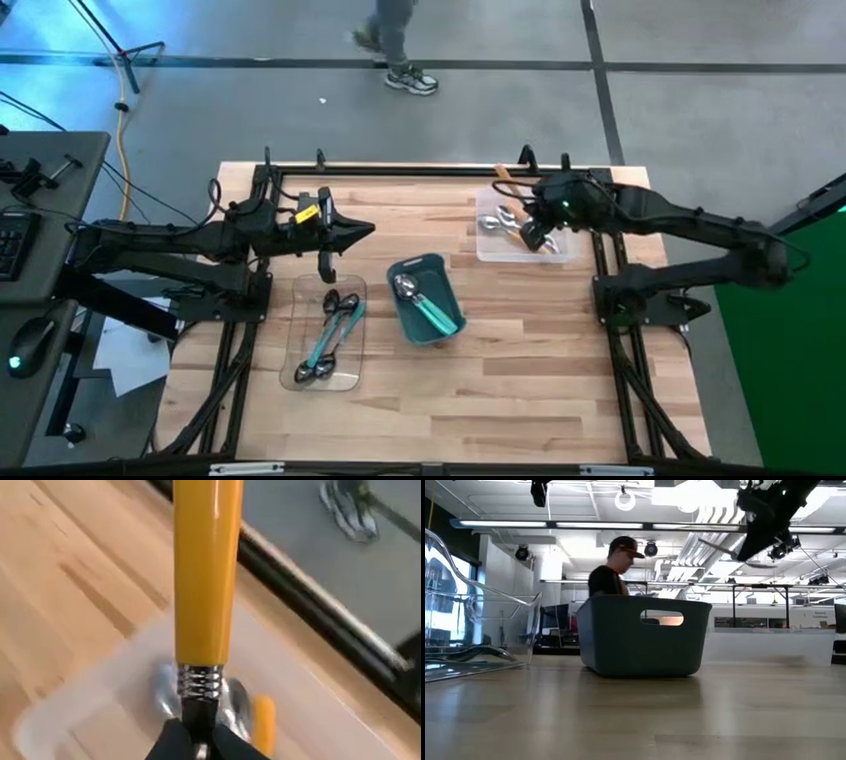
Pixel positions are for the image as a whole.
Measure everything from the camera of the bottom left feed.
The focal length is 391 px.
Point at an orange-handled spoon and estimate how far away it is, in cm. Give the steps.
Position in the image: (203, 563)
Edges: (175, 594), (232, 594)
Size in the image = 232 − 175 = 57 px
Actual size ≈ 1.4 cm
Distance from the camera = focal length × actual size ÷ size in the image = 391 × 1.4 ÷ 57 = 9.6 cm
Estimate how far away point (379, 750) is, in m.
0.32
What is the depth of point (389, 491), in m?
1.51
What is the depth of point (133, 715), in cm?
32.3
